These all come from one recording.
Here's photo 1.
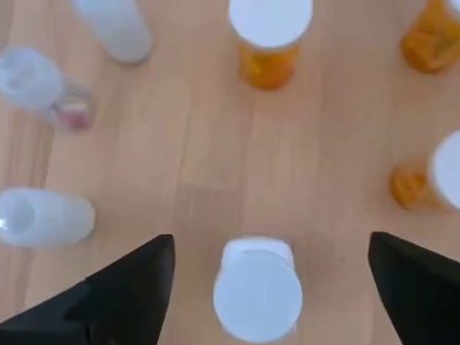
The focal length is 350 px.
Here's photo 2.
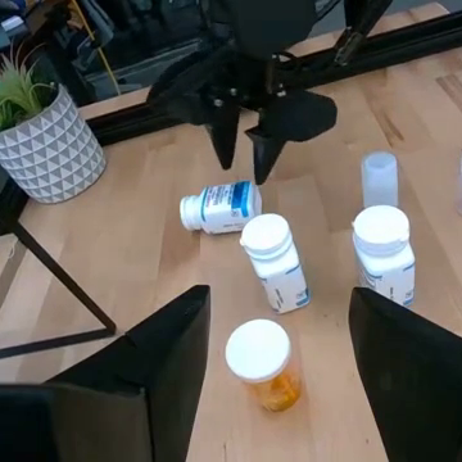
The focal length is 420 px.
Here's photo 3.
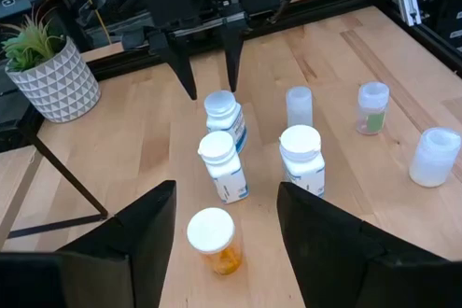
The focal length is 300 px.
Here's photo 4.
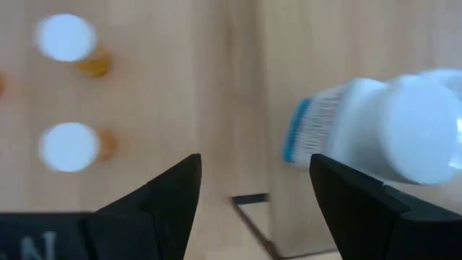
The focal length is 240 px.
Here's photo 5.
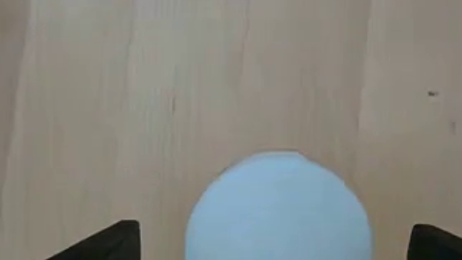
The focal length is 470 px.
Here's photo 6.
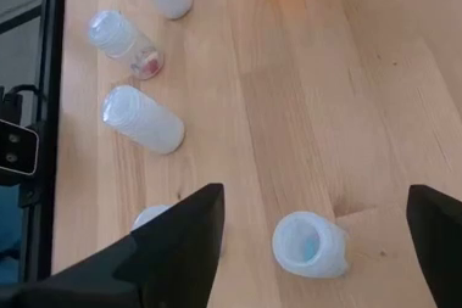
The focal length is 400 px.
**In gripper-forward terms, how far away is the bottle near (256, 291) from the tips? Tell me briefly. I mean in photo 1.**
Roughly 3.0 centimeters ahead of the tips.

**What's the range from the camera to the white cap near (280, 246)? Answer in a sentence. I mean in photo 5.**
The depth is 11.2 centimeters.

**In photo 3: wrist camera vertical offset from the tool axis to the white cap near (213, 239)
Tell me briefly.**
Estimate: 12.3 centimeters down.

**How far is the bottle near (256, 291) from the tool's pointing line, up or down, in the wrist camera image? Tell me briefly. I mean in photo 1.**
Looks like 3.7 centimeters down.

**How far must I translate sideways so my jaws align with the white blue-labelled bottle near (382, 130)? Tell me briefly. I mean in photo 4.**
Approximately 4.7 centimeters right.

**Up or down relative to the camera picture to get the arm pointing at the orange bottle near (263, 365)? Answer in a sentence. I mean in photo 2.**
Move down in the image.

